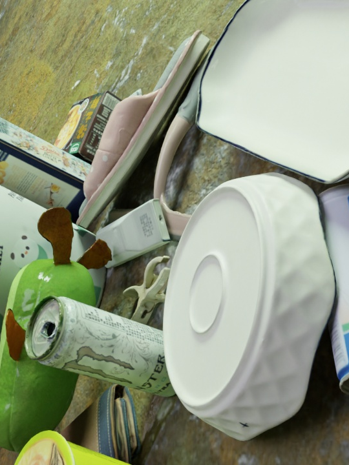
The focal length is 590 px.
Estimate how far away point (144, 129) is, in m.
0.687
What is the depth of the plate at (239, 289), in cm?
45.6
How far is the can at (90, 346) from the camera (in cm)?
52.1
